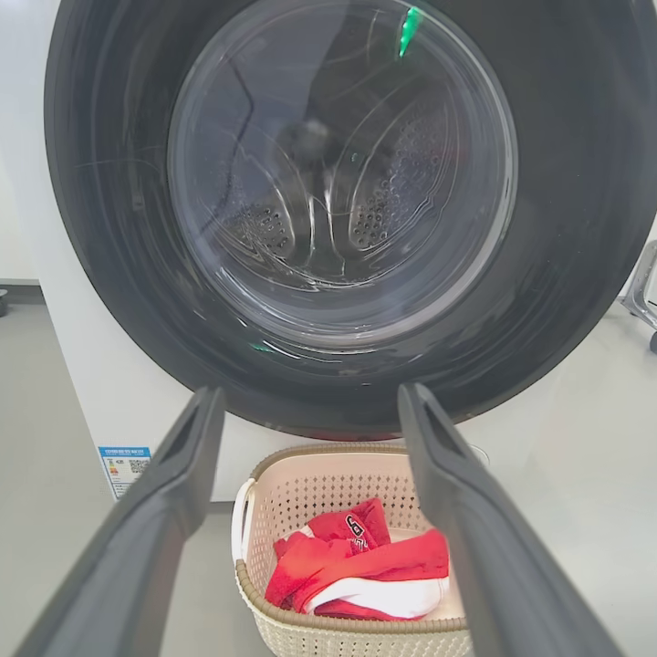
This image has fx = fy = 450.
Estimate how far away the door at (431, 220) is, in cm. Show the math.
Actual span ≈ 45.3 cm
Opposite edges: (62, 220), (651, 220)
Span in pixels = 651 - 62 = 589 px
Distance from the camera = focal length * actual span / span in pixels = 450 * 45.3 / 589 = 34.6 cm
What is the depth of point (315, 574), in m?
0.426
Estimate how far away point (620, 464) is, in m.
0.715
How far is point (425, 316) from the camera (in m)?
0.442
